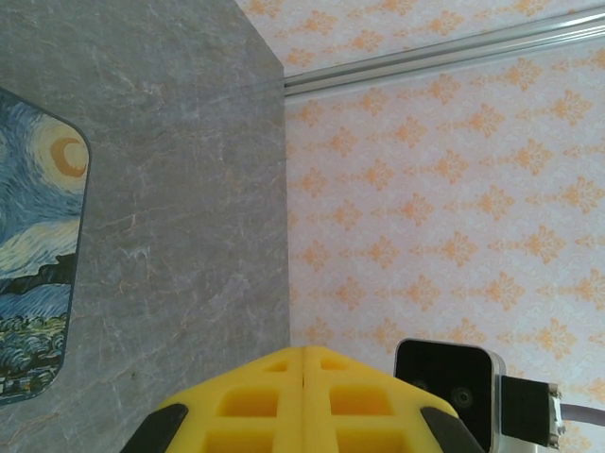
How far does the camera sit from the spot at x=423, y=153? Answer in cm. I'd say 65.0 cm.
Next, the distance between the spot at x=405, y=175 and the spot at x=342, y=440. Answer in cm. About 63.8 cm apart.
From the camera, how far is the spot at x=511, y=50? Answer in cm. Approximately 60.8 cm.
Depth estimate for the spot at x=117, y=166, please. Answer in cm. Its depth is about 30.6 cm.
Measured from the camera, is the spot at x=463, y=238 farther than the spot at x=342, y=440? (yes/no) yes
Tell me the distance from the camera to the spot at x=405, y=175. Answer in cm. Around 65.7 cm.
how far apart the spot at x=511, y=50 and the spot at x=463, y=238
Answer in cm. I'd say 32.1 cm.
